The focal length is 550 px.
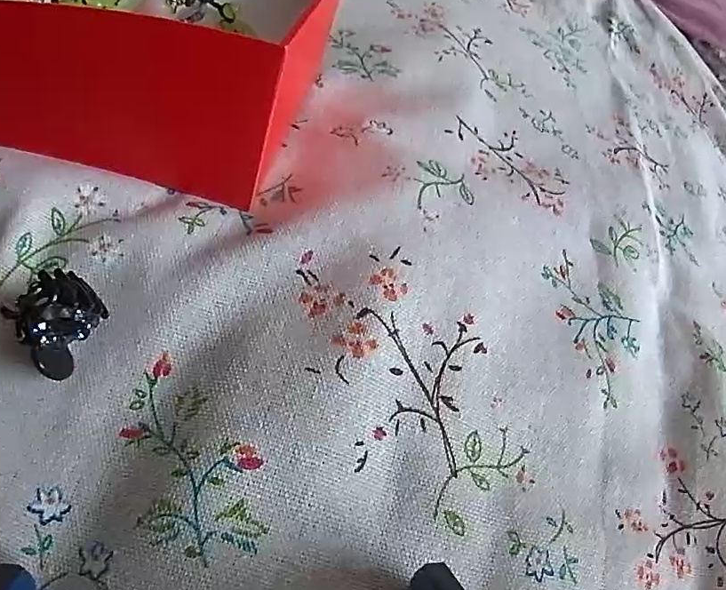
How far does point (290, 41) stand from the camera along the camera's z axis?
120 mm

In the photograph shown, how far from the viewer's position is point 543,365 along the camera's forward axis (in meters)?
0.159

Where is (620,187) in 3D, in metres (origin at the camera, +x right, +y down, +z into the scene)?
(0.125, -0.056, 0.239)

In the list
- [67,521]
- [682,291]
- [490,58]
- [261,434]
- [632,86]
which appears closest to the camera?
[67,521]

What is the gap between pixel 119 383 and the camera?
4.71 inches

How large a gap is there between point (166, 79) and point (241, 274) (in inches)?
2.20

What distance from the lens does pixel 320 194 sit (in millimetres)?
166

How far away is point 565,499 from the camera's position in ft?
0.449

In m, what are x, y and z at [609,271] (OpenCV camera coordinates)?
(0.096, -0.014, 0.198)

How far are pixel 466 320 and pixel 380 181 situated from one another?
0.173 ft

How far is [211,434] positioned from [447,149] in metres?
0.141

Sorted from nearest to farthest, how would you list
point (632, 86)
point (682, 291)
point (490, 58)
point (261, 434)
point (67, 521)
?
point (67, 521)
point (261, 434)
point (682, 291)
point (490, 58)
point (632, 86)

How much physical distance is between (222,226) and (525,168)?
0.131 metres

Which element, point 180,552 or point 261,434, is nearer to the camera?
point 180,552

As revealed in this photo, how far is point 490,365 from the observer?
0.495ft

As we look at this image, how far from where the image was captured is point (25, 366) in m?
0.114

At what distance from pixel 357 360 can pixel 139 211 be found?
0.246 ft

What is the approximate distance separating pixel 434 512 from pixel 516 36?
280mm

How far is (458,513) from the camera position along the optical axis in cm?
12.4

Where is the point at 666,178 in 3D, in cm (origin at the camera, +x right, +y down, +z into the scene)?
(17.1, -7.3, 26.7)

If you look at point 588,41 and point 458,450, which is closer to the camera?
point 458,450

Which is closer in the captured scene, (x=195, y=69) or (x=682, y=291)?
(x=195, y=69)

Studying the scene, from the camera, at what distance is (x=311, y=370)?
0.432 feet
